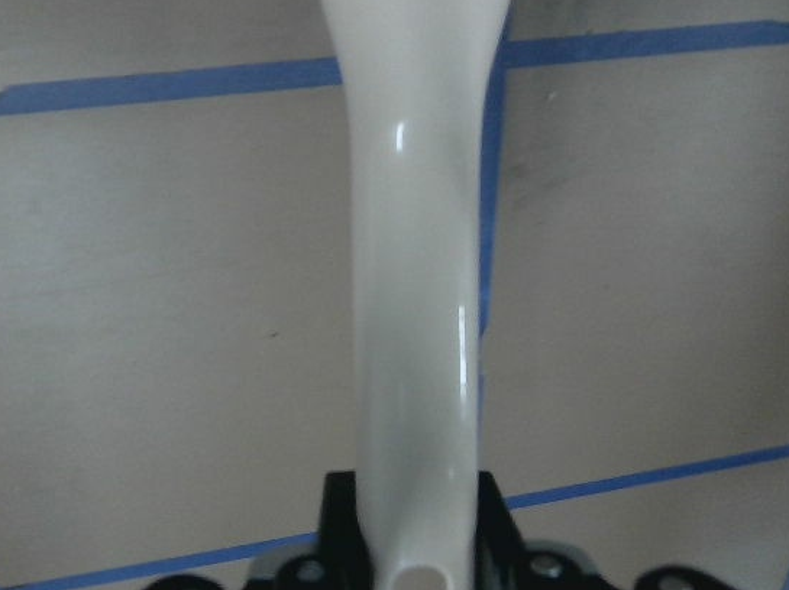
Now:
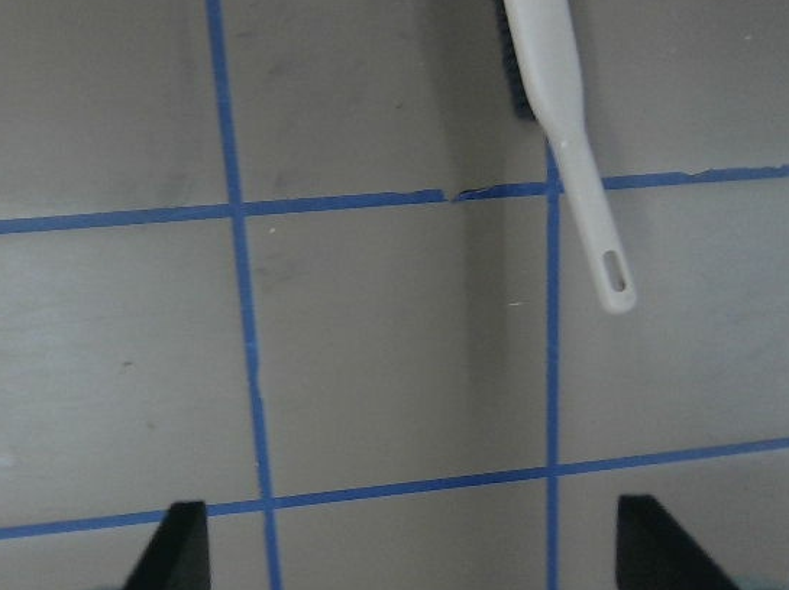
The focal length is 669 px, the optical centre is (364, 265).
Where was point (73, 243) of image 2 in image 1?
[179, 129]
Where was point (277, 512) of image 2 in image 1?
hidden
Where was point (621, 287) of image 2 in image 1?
out of view
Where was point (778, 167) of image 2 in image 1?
out of view
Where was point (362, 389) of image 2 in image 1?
[637, 350]
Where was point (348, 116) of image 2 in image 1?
out of view
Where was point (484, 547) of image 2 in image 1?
[741, 529]
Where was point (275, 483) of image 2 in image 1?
hidden
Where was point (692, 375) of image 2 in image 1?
out of view
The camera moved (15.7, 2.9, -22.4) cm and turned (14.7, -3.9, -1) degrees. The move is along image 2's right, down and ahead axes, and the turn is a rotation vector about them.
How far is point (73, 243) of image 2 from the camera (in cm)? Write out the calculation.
In image 1: (179, 129)
Lens distortion: small
Corrected for the turn = (179, 129) rotated by (-14.7, 3.9, 1) degrees = (231, 301)
Parallax in x = 231 - 73 = 158 px
Pixels from centre = 231 - 364 = -133 px
Depth = (focal length * move right - pixels from centre * move ahead) / parallax = (669 * 15.7 - (-133) * (-22.4)) / 158 = (10503.3 - 2979.2) / 158 = 7524.1 / 158 = 47.6 cm
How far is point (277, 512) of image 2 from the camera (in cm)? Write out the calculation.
In image 1: hidden, so can't triangulate
Depth ~ 54.1 cm
